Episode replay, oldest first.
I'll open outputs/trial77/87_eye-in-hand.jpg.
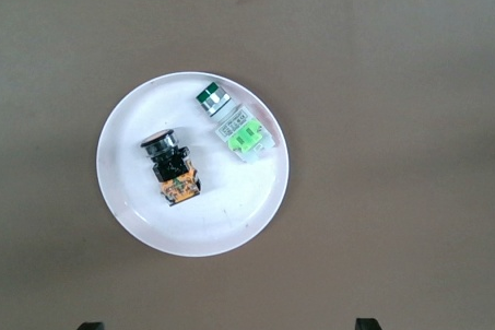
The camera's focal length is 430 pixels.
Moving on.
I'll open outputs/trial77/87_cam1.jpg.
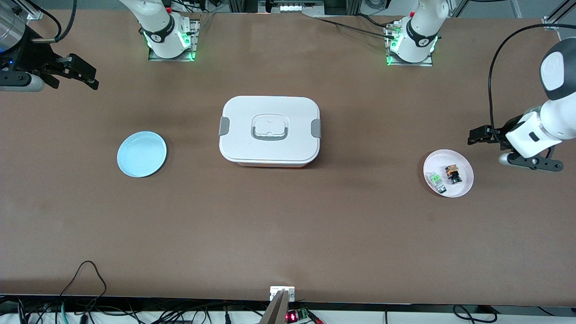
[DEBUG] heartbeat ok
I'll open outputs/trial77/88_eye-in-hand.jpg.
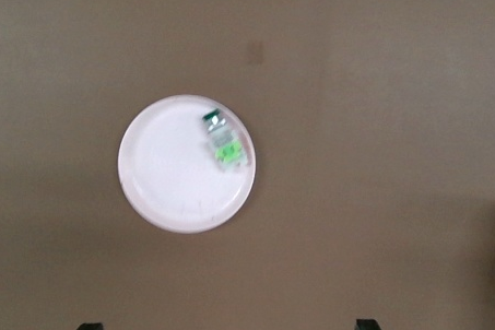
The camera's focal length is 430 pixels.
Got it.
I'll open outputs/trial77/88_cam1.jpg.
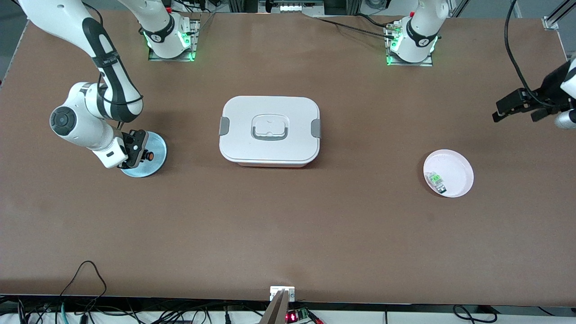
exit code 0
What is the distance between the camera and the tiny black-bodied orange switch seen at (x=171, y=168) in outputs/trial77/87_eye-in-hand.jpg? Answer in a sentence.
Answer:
The estimated depth of the tiny black-bodied orange switch seen at (x=171, y=168) in outputs/trial77/87_eye-in-hand.jpg from the camera is 39.6 centimeters.
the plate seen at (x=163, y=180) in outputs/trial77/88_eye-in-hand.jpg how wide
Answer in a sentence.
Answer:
For the plate seen at (x=163, y=180) in outputs/trial77/88_eye-in-hand.jpg, the width is 18.6 centimeters.
